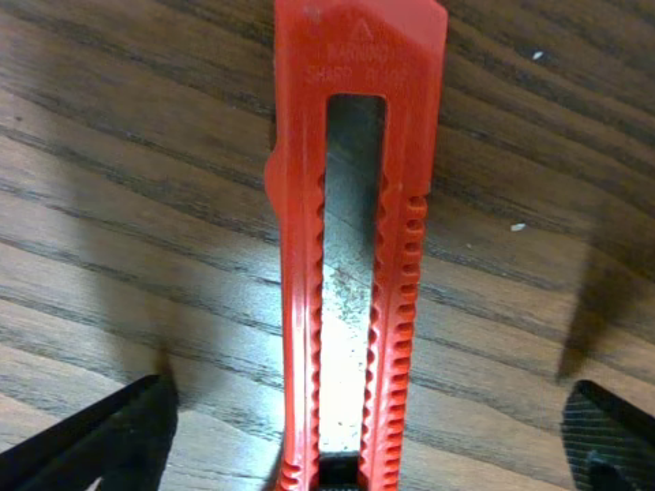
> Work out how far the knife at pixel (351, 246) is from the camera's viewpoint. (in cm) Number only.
8.1
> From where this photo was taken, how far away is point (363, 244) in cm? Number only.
8.1
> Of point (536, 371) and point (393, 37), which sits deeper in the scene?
point (536, 371)
